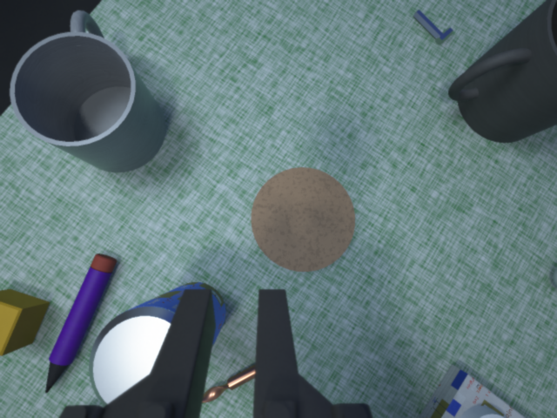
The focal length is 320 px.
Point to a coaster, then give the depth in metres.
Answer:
[303, 219], 0.299 metres

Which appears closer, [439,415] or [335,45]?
[439,415]

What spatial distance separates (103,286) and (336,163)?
0.235 m

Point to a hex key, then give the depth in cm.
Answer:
(432, 28), 32.8 cm

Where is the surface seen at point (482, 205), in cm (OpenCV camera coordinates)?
(19.9, -0.4, 31.5)

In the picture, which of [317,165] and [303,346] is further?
[317,165]

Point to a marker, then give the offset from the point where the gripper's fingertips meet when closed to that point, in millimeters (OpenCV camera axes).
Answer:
(79, 317), offset (-149, 58, 165)

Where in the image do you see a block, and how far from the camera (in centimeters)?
(19, 320), 24.7 centimeters

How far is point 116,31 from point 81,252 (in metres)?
0.213

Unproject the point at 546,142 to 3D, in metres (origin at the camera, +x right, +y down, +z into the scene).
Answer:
(0.272, -0.067, 0.328)

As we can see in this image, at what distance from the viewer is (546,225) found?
0.317m

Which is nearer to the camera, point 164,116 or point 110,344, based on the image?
point 110,344

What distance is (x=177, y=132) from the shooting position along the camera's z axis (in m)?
0.306

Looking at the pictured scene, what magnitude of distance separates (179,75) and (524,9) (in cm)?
37.0

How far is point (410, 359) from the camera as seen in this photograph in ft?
0.960

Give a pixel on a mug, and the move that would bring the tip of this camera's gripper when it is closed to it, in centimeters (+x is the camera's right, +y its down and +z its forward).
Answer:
(87, 99), offset (-16.5, -13.2, 20.1)

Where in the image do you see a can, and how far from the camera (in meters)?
(138, 341), 0.155 meters

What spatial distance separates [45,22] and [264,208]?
0.672m

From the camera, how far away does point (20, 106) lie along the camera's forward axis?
0.227 metres

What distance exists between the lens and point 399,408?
0.287 meters

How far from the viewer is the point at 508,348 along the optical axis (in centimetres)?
29.9

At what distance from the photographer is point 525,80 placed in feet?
0.822

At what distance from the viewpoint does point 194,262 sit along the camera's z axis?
29.2 cm
